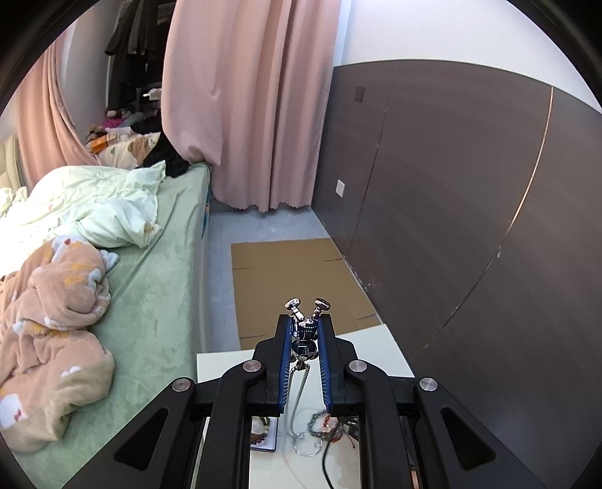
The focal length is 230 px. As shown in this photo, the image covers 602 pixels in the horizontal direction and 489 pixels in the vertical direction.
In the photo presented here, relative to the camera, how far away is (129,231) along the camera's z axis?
0.549 meters

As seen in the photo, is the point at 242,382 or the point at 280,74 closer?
the point at 242,382

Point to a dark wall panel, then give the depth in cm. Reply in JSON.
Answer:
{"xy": [451, 187], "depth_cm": 63.4}

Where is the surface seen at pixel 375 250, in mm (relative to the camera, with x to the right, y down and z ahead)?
(359, -55, 1108)

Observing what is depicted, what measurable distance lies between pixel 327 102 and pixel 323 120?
6.19 inches

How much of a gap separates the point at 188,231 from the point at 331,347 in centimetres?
77.5

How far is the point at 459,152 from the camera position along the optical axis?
569 millimetres

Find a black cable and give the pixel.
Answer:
(325, 462)

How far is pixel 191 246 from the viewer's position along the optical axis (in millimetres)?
687

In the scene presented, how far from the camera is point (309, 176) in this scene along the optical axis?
163.9cm

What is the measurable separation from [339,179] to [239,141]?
69.1 centimetres

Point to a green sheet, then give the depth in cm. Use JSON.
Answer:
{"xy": [158, 271], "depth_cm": 56.7}

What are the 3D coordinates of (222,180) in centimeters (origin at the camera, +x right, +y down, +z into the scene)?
(-55.9, -56.3, 147.7)

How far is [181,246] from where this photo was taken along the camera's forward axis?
0.668 m

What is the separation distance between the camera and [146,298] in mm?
488

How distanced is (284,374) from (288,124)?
1548 mm

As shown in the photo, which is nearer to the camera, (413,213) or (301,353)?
(301,353)

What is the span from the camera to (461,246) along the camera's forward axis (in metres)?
0.627

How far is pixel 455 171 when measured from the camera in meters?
0.602

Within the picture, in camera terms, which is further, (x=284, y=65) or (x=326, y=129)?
(x=326, y=129)

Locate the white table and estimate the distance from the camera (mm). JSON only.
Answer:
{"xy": [369, 338], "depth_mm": 494}

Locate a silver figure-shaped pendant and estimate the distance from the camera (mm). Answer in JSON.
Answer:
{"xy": [306, 327], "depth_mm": 119}
